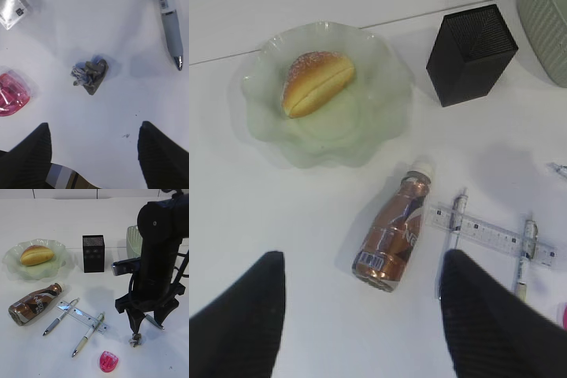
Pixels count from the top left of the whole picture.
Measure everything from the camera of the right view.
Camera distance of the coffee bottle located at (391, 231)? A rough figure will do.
45cm.

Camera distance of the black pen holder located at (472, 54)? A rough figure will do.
47cm.

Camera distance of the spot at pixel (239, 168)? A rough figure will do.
51cm.

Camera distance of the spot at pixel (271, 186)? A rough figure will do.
51cm.

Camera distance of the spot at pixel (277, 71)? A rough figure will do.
53cm.

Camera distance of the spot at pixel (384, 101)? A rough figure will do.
54cm.

